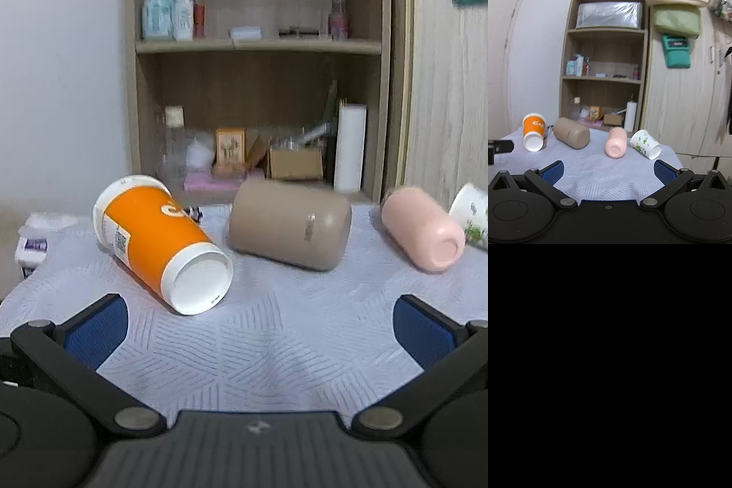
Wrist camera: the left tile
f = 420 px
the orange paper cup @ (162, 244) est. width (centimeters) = 7.1
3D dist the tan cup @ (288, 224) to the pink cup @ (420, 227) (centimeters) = 13.0
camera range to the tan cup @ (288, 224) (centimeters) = 37.1
